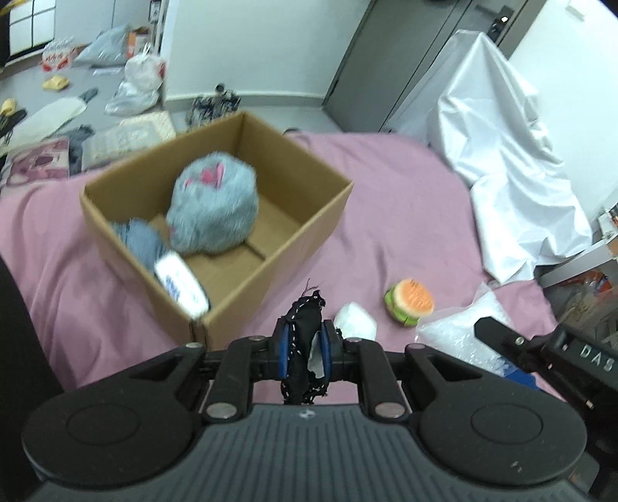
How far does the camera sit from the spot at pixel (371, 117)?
51.2 in
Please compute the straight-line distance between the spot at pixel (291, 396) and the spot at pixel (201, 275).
7.0 in
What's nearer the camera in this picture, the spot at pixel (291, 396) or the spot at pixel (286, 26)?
the spot at pixel (291, 396)
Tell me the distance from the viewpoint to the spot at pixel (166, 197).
10.8 in
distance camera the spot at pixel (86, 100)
38.1 in
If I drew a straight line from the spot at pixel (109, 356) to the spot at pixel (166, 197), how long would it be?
6.7 in
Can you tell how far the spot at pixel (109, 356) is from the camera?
7.6 in
